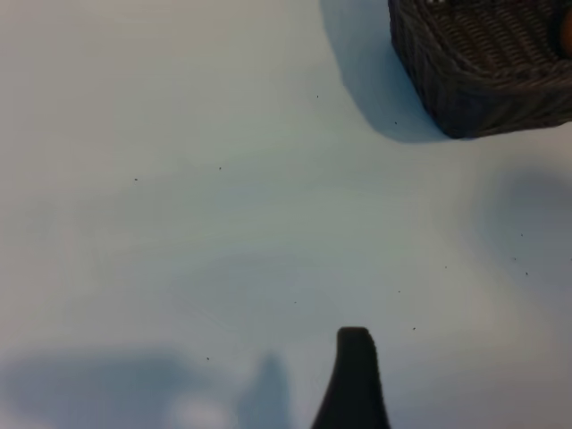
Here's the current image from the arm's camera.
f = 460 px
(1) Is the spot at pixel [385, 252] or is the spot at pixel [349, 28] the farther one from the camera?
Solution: The spot at pixel [349, 28]
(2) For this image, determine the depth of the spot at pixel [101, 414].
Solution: 8.3cm
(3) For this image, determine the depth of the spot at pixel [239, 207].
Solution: 9.8cm
